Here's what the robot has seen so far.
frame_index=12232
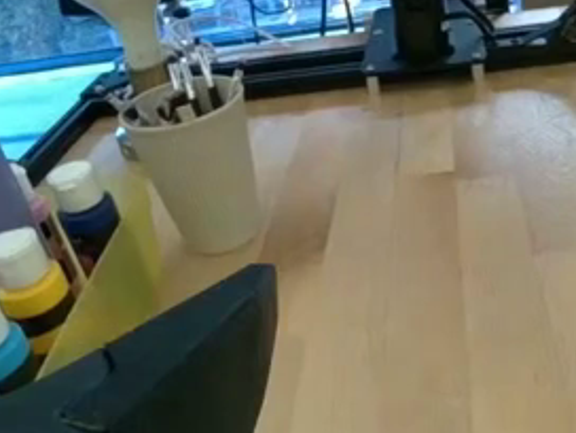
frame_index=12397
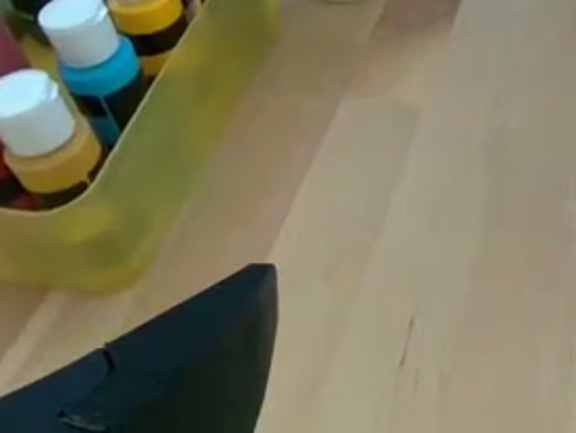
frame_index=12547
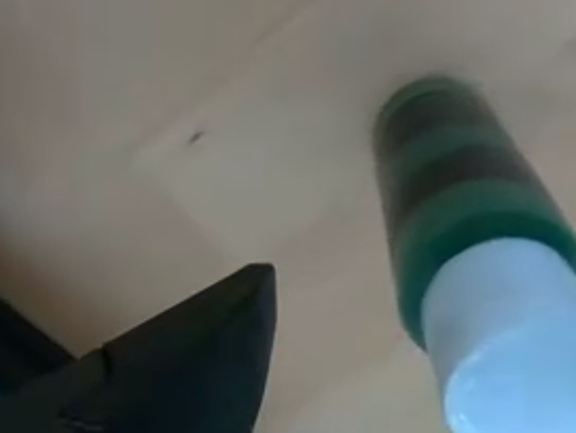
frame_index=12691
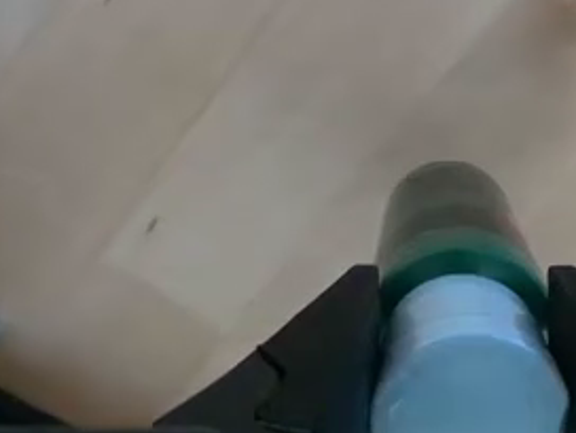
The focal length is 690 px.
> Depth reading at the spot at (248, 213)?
Estimated at 20.7 cm.
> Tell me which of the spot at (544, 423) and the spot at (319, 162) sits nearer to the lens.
The spot at (544, 423) is closest.
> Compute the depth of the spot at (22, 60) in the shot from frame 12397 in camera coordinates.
Looks like 37.8 cm.
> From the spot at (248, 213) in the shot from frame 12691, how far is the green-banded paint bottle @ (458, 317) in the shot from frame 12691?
They're about 12.4 cm apart.
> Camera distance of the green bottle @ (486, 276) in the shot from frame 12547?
It's roughly 10.0 cm from the lens.
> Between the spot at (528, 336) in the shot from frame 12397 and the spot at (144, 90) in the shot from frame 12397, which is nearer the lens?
That would be the spot at (528, 336) in the shot from frame 12397.
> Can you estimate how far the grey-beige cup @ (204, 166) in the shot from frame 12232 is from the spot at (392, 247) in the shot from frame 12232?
Roughly 13.7 cm.
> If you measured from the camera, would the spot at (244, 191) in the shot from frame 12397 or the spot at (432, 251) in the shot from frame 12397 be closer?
The spot at (432, 251) in the shot from frame 12397, by the look of it.
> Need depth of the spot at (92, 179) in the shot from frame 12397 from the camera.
Approximately 29.2 cm.
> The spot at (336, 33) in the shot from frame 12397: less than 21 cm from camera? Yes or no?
no
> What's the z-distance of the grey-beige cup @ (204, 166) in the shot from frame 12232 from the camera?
The grey-beige cup @ (204, 166) in the shot from frame 12232 sits about 46.5 cm away.
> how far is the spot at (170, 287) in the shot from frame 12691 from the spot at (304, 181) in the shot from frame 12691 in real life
It comes to 5.3 cm.
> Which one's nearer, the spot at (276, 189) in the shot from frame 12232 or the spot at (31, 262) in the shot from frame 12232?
It looks like the spot at (31, 262) in the shot from frame 12232 is nearer.
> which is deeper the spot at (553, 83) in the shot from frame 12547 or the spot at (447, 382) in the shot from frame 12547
The spot at (553, 83) in the shot from frame 12547 lies farther out.
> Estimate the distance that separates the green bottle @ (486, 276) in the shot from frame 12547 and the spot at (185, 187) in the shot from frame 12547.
It's about 10.8 cm.
